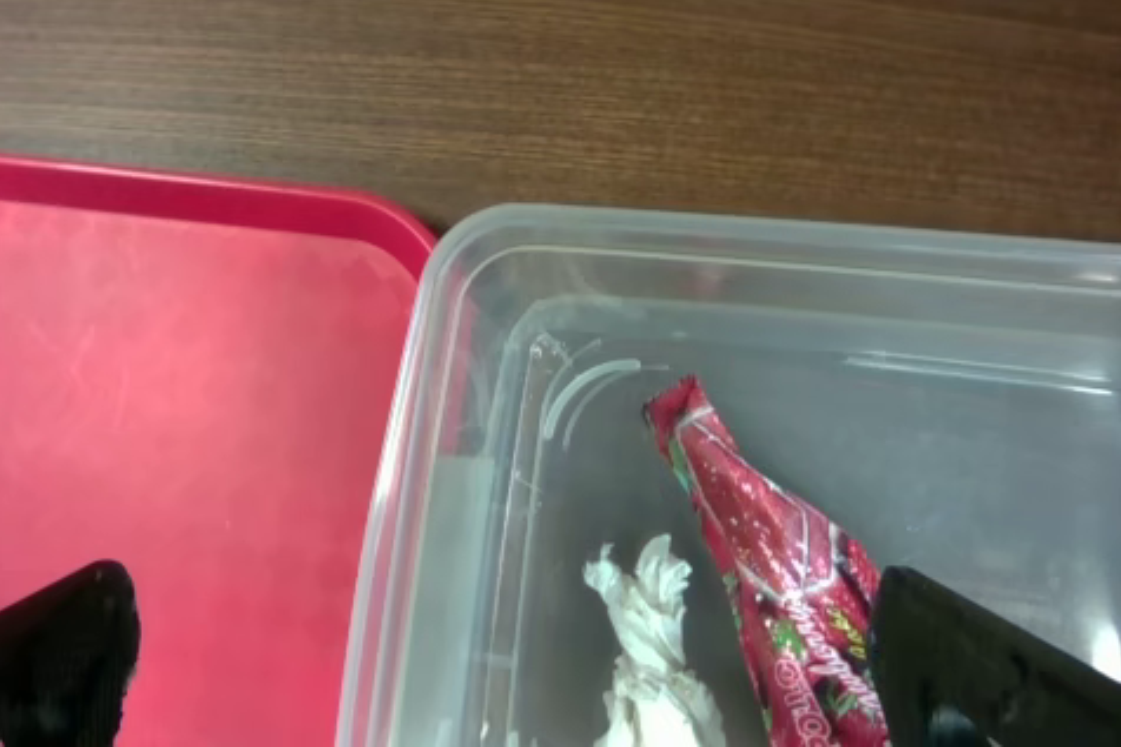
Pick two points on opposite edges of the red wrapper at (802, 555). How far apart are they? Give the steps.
Actual size ≈ 3.7 cm
Edges: (726, 584), (849, 538)
Size in pixels = √((849 - 726)² + (584 - 538)²) = 131 px
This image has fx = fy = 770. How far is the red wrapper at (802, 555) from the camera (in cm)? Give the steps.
Distance = focal length × actual size / size in pixels = 770 × 3.7 / 131 = 21.7 cm
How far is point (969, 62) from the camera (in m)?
0.25
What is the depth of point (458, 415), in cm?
16.7
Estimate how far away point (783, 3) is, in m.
0.26
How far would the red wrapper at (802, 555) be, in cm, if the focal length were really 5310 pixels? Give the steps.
Distance = focal length × actual size / size in pixels = 5310 × 3.7 / 131 = 150.0 cm
